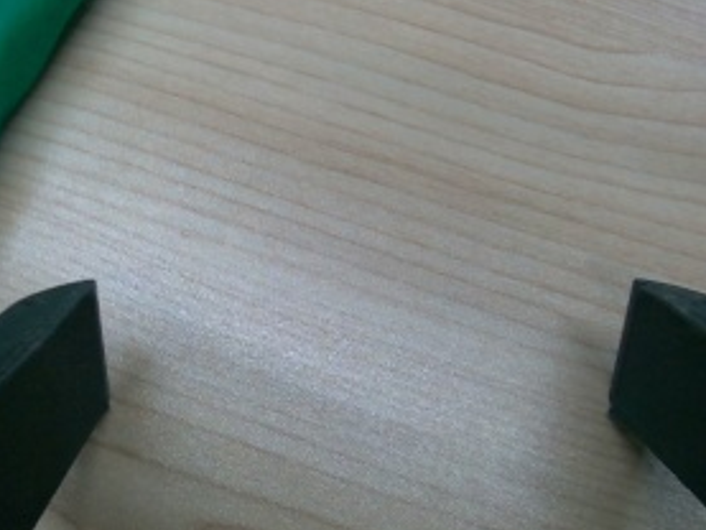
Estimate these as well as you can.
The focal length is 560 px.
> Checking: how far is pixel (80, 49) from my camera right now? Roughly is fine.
Depth: 5 inches.
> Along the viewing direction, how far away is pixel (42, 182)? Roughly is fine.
Looks like 4 inches.
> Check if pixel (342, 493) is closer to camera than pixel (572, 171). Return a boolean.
True
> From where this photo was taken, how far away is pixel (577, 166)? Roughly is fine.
The depth is 5 inches.
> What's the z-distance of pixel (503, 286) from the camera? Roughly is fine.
Pixel (503, 286) sits about 4 inches away.
